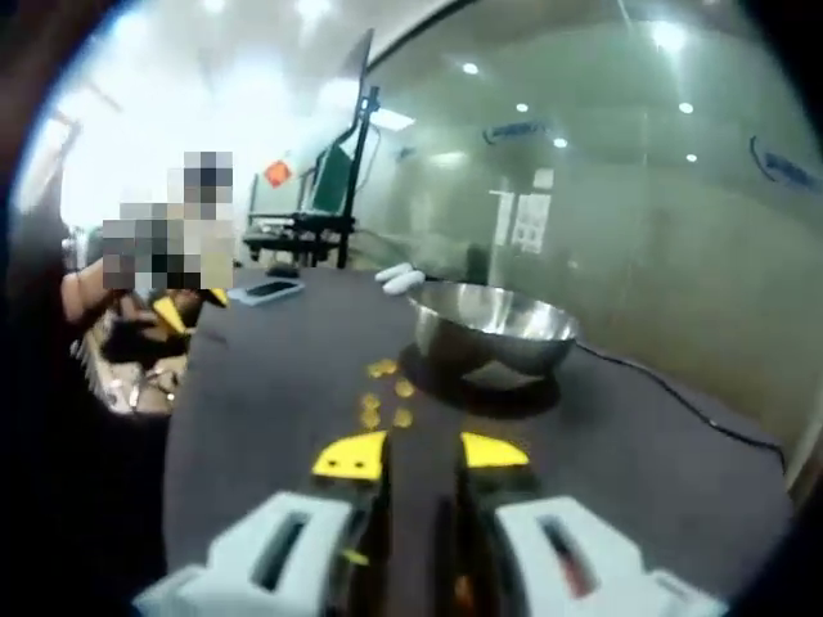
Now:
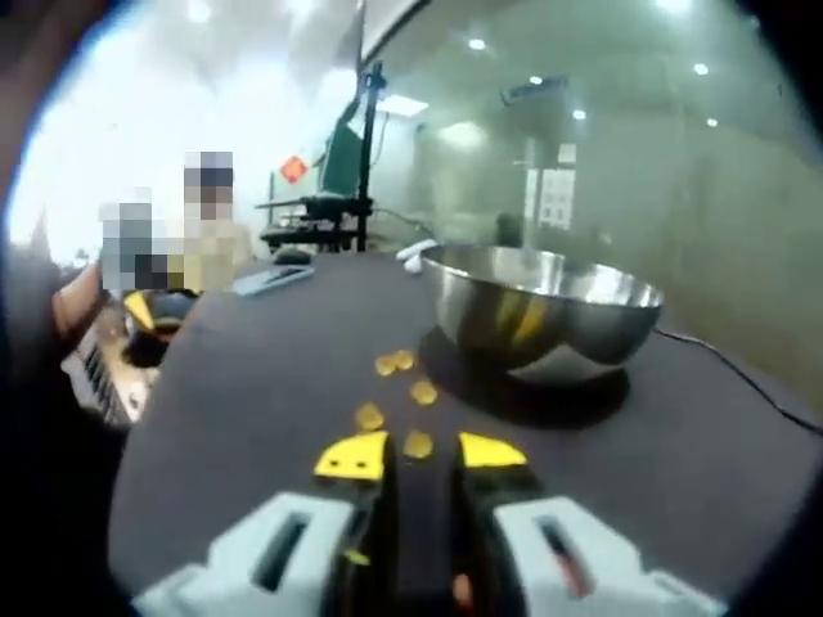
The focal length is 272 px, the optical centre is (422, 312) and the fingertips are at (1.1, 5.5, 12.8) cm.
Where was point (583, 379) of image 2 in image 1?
[515, 385]
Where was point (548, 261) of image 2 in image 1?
[499, 298]
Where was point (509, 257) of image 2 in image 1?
[471, 293]
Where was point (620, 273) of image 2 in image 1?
[554, 308]
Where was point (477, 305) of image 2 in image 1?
[441, 332]
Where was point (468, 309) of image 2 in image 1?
[437, 335]
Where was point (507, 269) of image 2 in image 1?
[468, 302]
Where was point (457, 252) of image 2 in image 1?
[431, 292]
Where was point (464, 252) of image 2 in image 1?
[437, 291]
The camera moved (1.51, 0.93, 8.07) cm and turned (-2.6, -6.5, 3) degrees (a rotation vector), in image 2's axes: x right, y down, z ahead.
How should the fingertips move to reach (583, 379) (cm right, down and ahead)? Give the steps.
Same point in image 1: (515, 385)
Lens distortion: too large to triangulate
Depth by eye: about 14.3 cm
Right of the camera: about 9.9 cm
Down from the camera: about 4.2 cm
Offset = (right, down, depth) - fingertips = (9.9, 4.2, 14.3) - (1.1, 5.5, 12.8) = (8.8, -1.3, 1.5) cm
Is that point where the fingertips would close? no
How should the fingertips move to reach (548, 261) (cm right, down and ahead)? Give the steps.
Same point in image 1: (499, 298)
Lens distortion: too large to triangulate
Depth by eye: about 26.6 cm
Right of the camera: about 13.5 cm
Down from the camera: about -5.4 cm
Offset = (right, down, depth) - fingertips = (13.5, -5.4, 26.6) - (1.1, 5.5, 12.8) = (12.4, -10.9, 13.8) cm
Is that point where the fingertips would close? no
